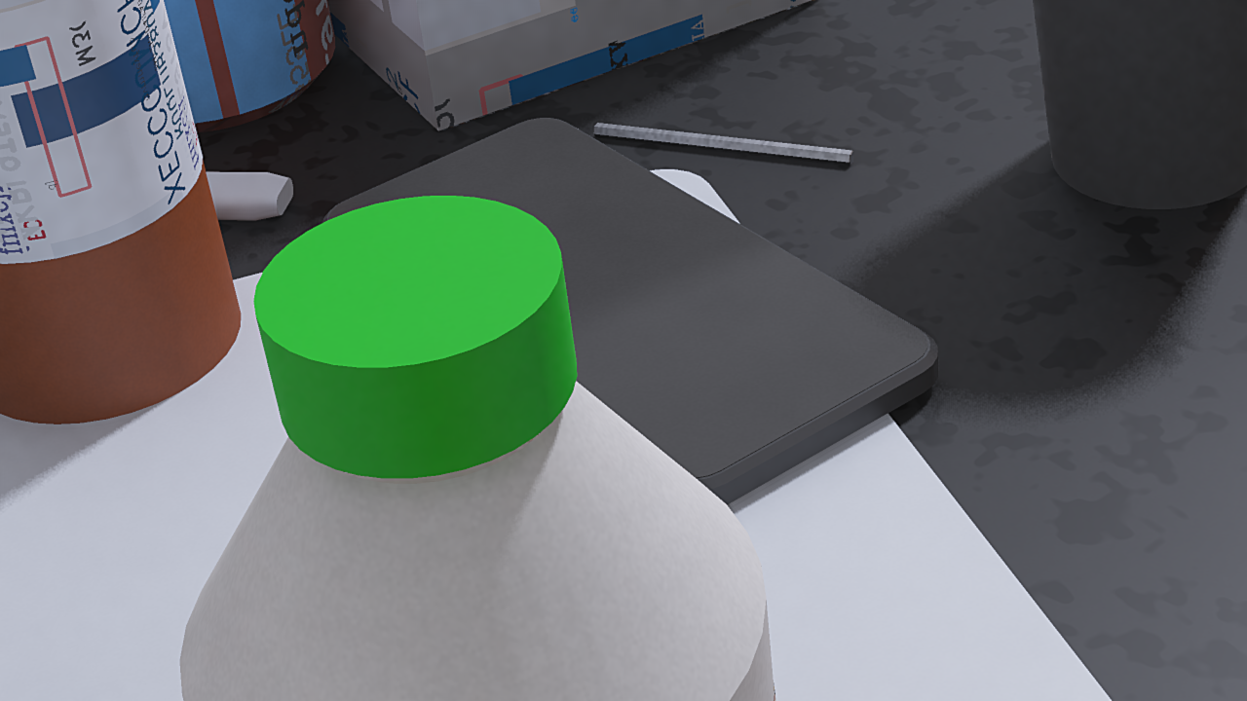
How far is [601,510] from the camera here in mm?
210

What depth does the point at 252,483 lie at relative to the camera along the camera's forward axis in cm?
41.7

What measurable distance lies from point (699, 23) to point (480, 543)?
36.5 centimetres

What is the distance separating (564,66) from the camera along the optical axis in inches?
21.17

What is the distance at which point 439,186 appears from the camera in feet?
1.601

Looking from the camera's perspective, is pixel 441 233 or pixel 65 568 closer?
pixel 441 233

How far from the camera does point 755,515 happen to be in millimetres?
393

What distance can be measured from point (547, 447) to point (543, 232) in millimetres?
21

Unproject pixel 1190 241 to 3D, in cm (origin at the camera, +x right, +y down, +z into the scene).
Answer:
(12.2, -2.3, 45.5)

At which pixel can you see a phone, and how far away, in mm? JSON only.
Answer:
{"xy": [689, 309], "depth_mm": 437}

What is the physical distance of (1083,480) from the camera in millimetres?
394

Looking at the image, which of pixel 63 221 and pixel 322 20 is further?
pixel 322 20

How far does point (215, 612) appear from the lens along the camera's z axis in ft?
0.727

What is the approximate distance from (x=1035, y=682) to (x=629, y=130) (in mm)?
207

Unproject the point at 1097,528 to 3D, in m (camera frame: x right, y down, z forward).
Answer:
(0.086, 0.032, 0.383)

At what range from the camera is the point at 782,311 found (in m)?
0.433

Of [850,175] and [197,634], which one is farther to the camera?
[850,175]

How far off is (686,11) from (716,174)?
0.068 metres
